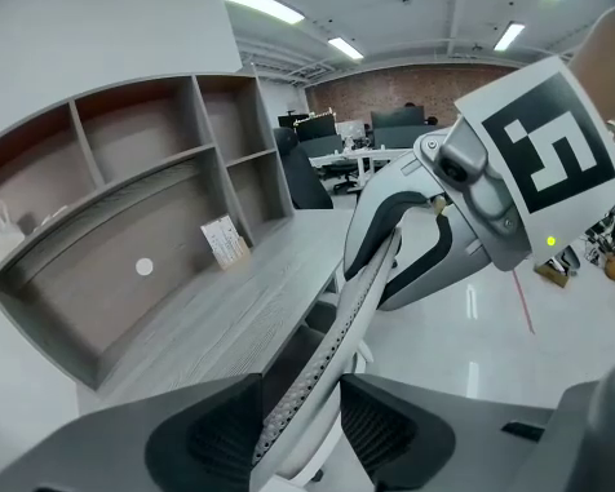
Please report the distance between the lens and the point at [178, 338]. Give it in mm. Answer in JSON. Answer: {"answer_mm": 348}
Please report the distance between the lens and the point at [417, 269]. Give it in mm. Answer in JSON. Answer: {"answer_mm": 133}
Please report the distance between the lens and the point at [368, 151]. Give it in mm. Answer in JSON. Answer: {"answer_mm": 2307}
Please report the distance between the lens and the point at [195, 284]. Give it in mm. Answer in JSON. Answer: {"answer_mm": 526}
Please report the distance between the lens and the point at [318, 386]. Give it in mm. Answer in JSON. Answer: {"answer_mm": 80}
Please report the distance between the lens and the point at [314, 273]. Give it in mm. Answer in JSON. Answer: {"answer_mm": 454}
